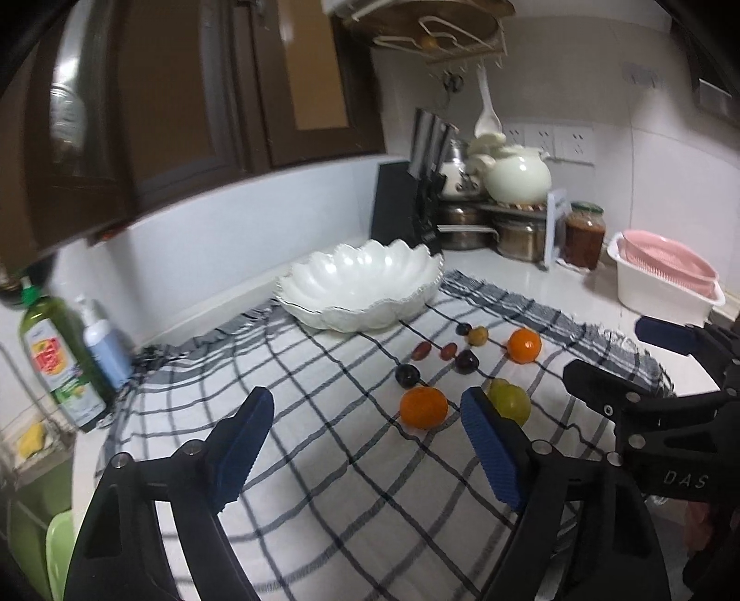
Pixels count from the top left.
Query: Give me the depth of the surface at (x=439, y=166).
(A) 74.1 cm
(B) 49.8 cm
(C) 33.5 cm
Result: B
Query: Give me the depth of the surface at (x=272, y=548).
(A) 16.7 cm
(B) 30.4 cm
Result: A
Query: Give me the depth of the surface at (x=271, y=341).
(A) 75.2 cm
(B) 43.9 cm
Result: B
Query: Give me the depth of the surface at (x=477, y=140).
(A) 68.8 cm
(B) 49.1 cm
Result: B
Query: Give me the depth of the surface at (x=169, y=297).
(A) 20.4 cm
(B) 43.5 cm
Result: B
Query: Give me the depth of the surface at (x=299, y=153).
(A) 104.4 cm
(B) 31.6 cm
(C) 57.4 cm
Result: C
